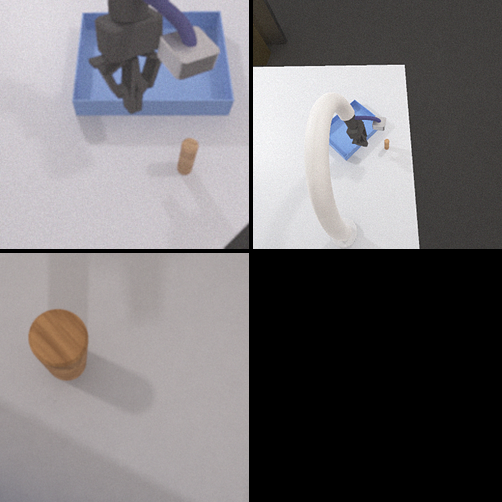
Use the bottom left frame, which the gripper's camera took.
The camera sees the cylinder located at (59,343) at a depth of 0.131m.
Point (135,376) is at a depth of 0.204m.
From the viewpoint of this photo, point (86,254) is 0.207m away.
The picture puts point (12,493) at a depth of 0.192m.
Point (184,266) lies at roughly 0.213m from the camera.
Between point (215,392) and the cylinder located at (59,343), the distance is 0.111m.
